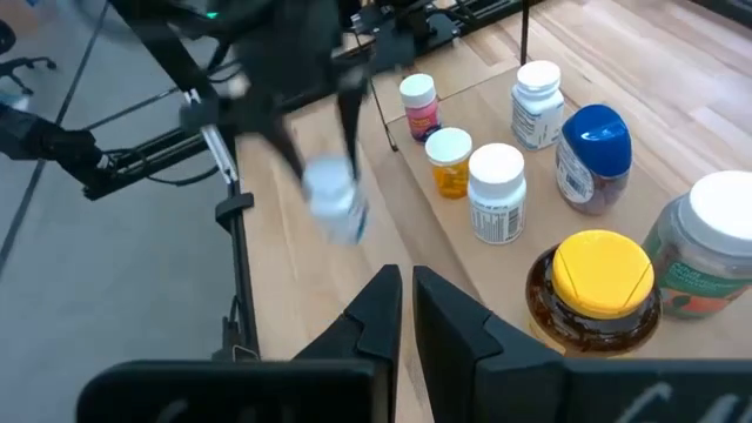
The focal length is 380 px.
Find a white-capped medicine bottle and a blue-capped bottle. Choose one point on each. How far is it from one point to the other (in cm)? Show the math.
White-capped medicine bottle: at (497, 186), depth: about 30.0 cm
Blue-capped bottle: at (593, 152), depth: about 30.2 cm
Gap across the image: about 8.3 cm
Depth gap = 30.2 - 30.0 = 0.2 cm
Distance = sqrt(gap across the image^2 + depth gap^2) = sqrt(8.3^2 + 0.2^2) = 8.3 cm
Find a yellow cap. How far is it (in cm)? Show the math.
Position in the image: (602, 262)
Opposite edges: (602, 230), (602, 319)
Apparent span = 319 - 230 = 89 px
Real span: about 4.8 cm
Depth = focal length * real span / apparent span = 380 * 4.8 / 89 = 20.5 cm
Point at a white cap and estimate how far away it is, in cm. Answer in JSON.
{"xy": [717, 210], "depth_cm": 22.0}
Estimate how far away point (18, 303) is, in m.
1.868
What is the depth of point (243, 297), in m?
0.467
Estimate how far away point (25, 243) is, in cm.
213.9
